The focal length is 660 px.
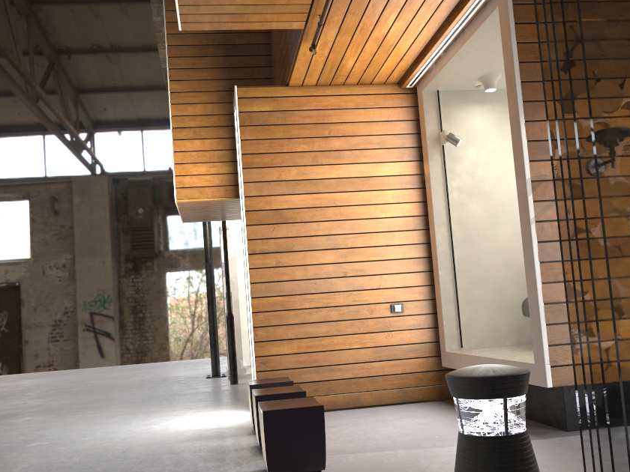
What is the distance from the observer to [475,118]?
638cm

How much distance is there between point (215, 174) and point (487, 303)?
3.21 metres

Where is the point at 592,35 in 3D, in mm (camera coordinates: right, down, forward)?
(744, -538, 1807)

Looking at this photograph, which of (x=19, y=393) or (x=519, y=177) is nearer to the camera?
(x=519, y=177)

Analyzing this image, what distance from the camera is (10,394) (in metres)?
10.2

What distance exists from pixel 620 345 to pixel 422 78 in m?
4.85

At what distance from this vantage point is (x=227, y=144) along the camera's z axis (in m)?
7.39

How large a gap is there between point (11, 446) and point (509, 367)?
15.4 feet

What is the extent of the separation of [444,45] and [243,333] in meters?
5.91

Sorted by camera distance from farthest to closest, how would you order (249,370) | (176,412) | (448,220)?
(249,370), (176,412), (448,220)

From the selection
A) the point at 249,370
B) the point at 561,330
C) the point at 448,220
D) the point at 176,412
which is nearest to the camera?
the point at 561,330

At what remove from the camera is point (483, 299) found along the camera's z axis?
617 cm

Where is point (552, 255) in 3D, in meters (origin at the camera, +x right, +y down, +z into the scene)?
(1.54, 0.13, 4.32)

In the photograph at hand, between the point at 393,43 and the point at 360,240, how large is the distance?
1790 millimetres

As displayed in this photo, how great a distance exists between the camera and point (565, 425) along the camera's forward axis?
14.4 ft

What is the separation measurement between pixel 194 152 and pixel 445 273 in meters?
3.06

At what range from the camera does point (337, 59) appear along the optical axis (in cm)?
577

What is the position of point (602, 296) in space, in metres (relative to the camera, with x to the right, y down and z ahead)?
(0.78, 0.16, 1.80)

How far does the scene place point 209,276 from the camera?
10.8 m

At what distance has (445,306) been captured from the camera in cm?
611

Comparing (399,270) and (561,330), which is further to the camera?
(399,270)

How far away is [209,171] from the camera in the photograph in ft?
24.0
